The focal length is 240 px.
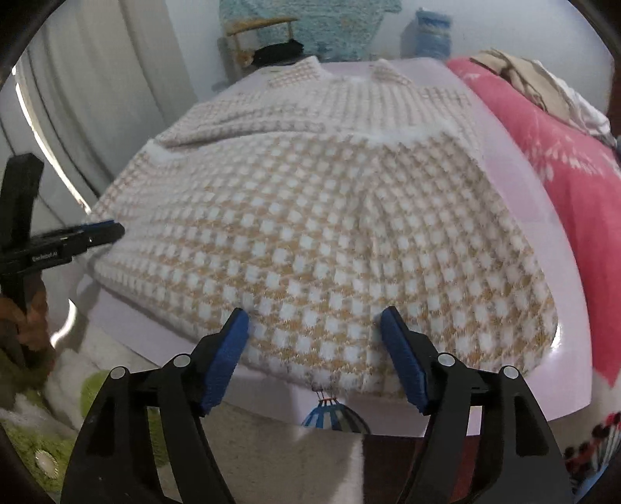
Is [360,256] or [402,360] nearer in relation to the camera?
[402,360]

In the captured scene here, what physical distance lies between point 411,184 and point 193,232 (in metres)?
0.14

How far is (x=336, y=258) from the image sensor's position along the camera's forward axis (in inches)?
5.15

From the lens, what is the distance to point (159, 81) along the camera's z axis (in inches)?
38.68

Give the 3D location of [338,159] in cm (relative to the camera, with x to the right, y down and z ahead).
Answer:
(1.5, -7.0, 16.3)

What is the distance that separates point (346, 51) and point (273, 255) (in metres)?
1.85

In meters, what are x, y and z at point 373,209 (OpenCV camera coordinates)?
(0.037, -0.030, 0.152)

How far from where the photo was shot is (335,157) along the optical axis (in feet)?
0.54

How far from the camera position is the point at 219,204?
135 mm

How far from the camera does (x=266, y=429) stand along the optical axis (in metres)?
0.10

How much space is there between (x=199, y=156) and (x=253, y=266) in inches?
5.65

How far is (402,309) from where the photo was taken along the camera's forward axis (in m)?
0.11

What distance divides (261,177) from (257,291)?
0.08 meters

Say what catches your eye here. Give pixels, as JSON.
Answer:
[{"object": "curtain", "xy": [97, 97]}, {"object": "pink patterned blanket", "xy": [575, 186]}]

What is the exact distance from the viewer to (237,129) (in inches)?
7.91

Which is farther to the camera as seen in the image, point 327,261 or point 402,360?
point 327,261

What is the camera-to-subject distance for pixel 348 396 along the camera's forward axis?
10.1cm

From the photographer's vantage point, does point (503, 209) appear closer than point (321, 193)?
Yes
